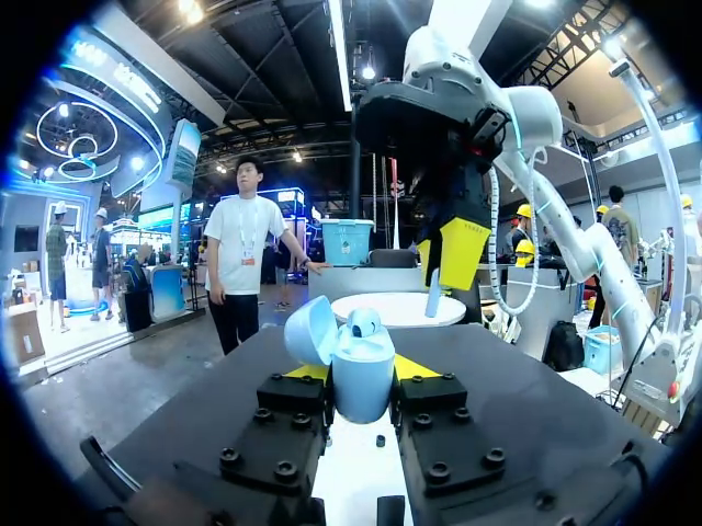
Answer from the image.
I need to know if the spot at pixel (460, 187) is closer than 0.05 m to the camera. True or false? false
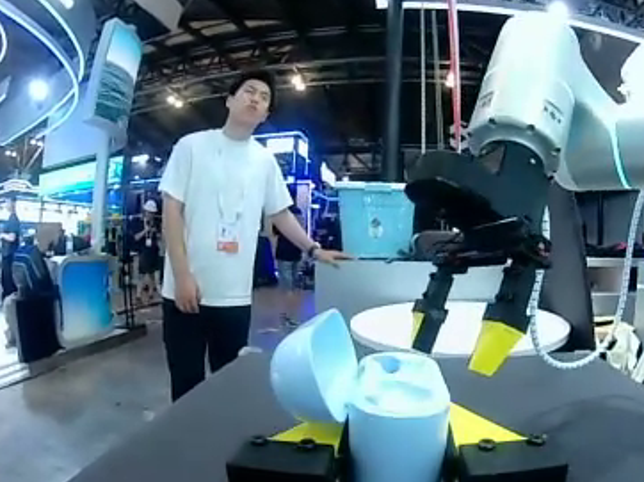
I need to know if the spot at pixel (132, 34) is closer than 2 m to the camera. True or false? false
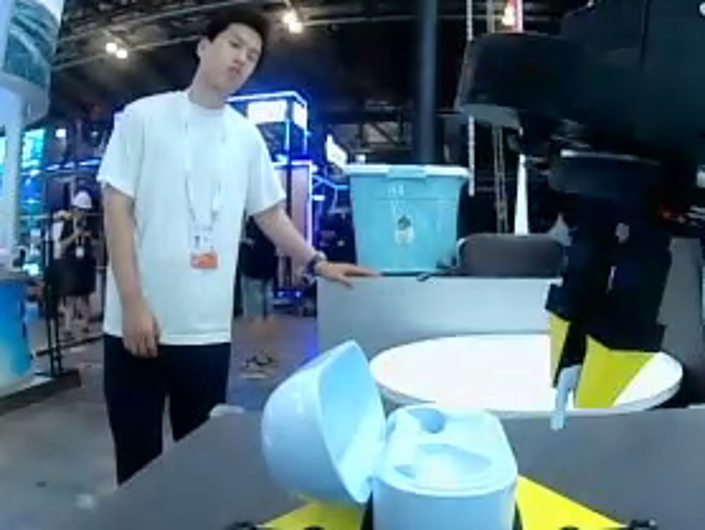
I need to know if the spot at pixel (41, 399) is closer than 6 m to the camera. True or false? true
